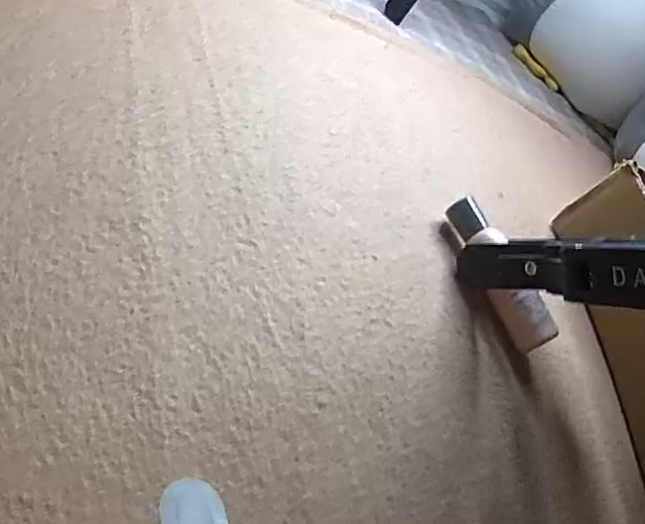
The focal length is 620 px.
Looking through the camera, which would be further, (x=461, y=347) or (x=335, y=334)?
(x=461, y=347)

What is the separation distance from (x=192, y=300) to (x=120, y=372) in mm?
34

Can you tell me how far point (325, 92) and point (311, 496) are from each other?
18.9 cm

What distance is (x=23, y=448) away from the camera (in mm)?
124

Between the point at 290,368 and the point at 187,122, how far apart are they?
99 millimetres

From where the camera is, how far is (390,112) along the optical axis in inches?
12.10

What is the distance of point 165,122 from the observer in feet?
0.697

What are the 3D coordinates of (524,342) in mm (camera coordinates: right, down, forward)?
(89, 31, 261)

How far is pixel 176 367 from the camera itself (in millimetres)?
160

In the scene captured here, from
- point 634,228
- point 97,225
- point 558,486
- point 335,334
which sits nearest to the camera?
point 97,225

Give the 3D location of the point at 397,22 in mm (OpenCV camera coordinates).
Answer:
(54, -158, 385)

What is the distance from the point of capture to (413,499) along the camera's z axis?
0.602 feet

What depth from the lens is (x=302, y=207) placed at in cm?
22.7

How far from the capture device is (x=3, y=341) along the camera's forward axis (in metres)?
0.136

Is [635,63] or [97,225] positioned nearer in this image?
[97,225]

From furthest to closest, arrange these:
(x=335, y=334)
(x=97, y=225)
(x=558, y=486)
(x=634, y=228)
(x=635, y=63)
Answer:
(x=635, y=63), (x=634, y=228), (x=558, y=486), (x=335, y=334), (x=97, y=225)

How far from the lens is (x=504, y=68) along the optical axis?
477 millimetres

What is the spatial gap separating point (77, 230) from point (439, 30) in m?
0.352

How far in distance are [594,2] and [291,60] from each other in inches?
13.55

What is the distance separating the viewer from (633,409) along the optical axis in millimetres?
298

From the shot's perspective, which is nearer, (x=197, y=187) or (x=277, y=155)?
(x=197, y=187)

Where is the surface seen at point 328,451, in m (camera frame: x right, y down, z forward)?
(0.002, 0.055, 0.174)

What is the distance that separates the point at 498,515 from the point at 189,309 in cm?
13.0
